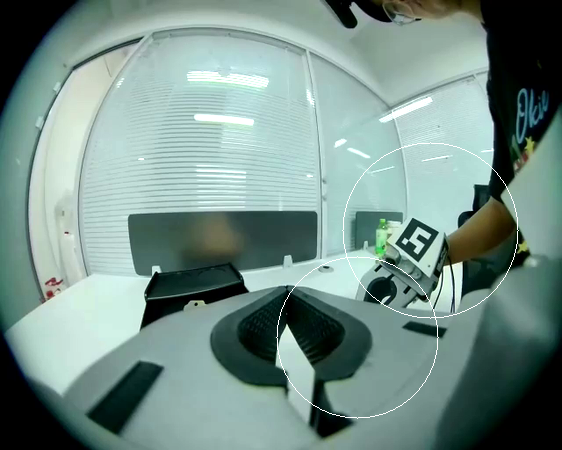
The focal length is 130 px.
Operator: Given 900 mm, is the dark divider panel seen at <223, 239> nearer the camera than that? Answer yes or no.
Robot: Yes
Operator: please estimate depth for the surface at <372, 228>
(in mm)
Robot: 820
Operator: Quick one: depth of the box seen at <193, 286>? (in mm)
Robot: 276
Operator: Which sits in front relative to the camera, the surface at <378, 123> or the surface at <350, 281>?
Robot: surface at <350, 281>
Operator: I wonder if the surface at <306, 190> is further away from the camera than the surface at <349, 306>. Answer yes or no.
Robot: Yes
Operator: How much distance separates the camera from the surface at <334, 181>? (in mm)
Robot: 706
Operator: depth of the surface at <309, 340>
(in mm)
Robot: 69
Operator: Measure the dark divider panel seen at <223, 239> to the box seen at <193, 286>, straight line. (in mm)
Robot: 215
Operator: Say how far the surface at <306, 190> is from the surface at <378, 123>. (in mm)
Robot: 1161
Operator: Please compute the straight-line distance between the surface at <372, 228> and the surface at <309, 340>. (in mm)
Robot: 960
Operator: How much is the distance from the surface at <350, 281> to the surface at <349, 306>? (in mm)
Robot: 454
